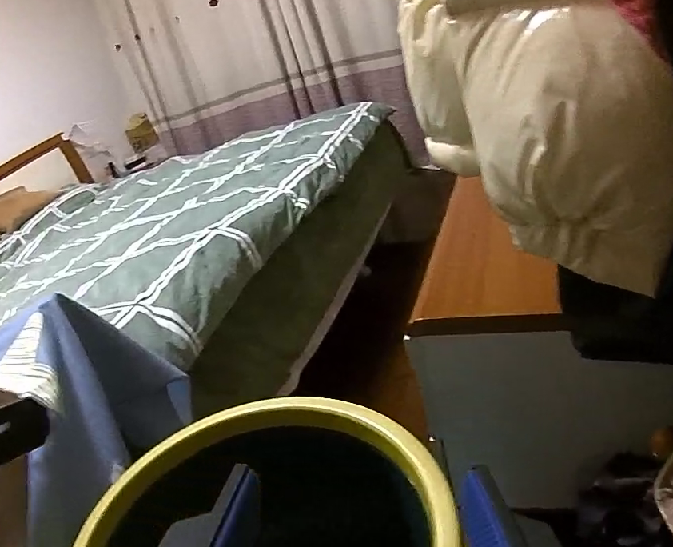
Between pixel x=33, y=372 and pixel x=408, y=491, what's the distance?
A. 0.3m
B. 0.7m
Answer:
A
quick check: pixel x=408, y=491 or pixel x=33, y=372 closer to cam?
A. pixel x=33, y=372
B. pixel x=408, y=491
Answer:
B
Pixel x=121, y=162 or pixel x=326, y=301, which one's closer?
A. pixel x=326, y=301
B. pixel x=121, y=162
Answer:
A
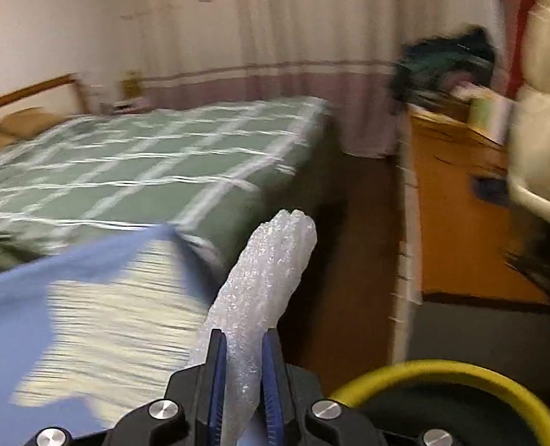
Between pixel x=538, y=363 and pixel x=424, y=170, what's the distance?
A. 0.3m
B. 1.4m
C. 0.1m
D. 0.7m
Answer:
D
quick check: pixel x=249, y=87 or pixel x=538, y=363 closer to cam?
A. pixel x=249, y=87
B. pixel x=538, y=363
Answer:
B
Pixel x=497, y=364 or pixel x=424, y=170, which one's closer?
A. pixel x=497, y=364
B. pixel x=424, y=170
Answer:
A
